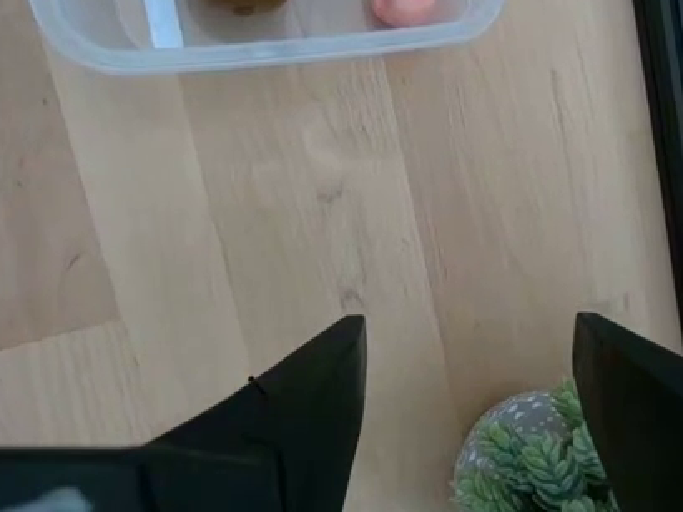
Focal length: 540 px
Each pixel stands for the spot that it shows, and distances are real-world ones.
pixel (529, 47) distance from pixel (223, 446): 27.4 centimetres
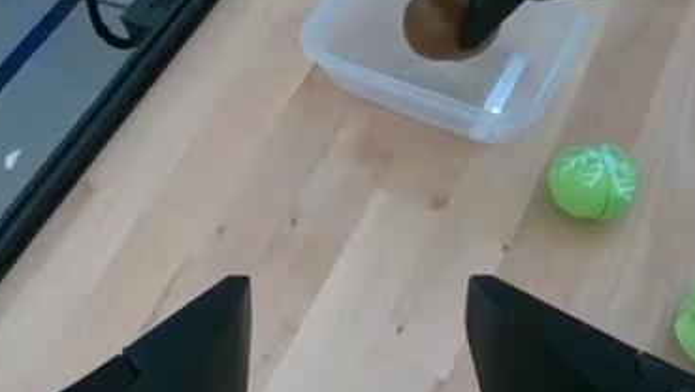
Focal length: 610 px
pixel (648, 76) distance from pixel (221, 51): 31.9 centimetres
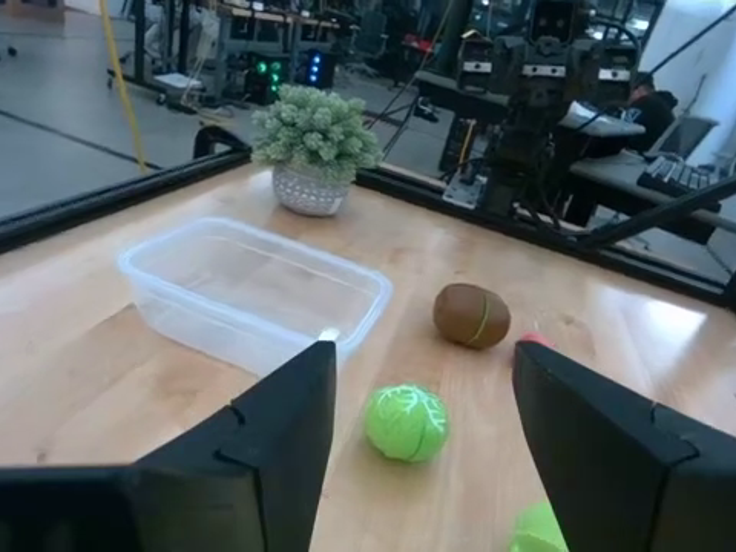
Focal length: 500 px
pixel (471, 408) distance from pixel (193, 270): 24.0 centimetres
